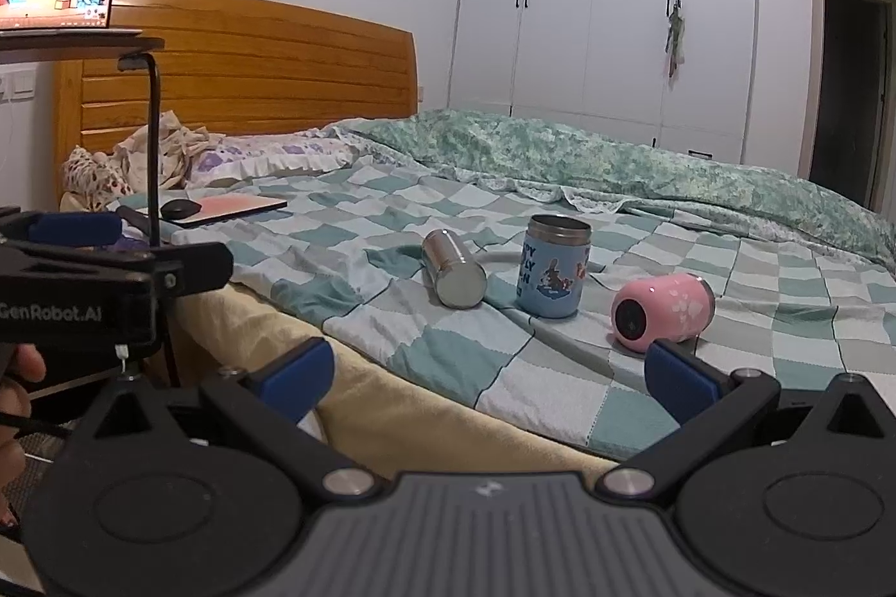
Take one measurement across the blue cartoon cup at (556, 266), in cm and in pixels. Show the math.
Physical span ≈ 8.2 cm
Edge pixels: (520, 260), (587, 272)
Apparent span = √((587 - 520)² + (272 - 260)²) = 68 px
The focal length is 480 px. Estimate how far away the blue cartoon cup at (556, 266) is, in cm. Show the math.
Distance from the camera = focal length × physical span / apparent span = 480 × 8.2 / 68 = 57.9 cm
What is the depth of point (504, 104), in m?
2.713
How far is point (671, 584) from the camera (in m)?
0.038
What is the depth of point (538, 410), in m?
0.373
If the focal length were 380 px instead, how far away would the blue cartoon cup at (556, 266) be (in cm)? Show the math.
Distance from the camera = focal length × physical span / apparent span = 380 × 8.2 / 68 = 45.8 cm
